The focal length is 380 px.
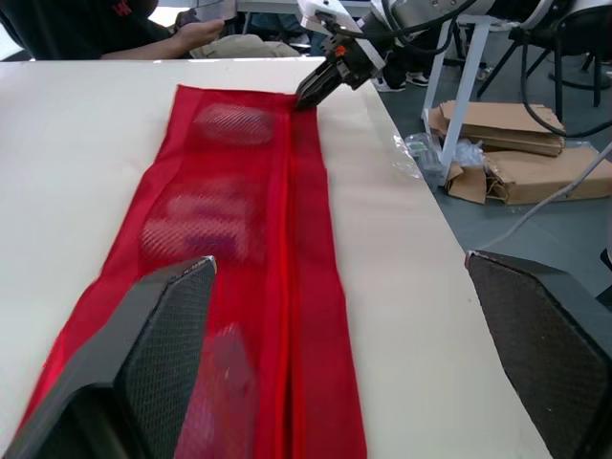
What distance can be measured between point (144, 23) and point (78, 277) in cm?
81.9

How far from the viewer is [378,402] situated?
0.692 feet

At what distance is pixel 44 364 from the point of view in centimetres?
21.5

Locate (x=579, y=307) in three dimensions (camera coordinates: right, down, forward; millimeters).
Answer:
(48, 14, 66)

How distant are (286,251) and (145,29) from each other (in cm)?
84.3

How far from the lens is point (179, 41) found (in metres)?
0.870

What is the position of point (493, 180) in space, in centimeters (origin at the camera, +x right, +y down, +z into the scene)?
(69.8, -19.2, 140.3)

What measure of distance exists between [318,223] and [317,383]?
0.140 m

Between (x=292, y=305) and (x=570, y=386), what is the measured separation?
0.195 meters

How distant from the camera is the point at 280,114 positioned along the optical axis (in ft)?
1.445

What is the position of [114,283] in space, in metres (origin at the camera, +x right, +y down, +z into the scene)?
(-0.131, 0.035, 0.251)

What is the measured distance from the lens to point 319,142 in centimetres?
42.1

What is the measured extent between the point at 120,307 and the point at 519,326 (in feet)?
0.261

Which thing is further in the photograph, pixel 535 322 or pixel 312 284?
pixel 312 284

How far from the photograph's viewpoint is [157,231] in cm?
28.5

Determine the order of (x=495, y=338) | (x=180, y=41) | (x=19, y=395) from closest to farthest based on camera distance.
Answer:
(x=495, y=338)
(x=19, y=395)
(x=180, y=41)

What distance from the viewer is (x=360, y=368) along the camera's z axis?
225 millimetres

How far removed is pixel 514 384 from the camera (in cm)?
7.9

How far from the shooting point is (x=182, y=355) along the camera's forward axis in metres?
0.076

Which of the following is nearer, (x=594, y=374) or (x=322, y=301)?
(x=594, y=374)

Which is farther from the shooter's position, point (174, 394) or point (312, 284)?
point (312, 284)

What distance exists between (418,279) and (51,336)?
0.250 meters

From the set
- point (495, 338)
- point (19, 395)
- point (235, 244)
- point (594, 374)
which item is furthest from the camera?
point (235, 244)
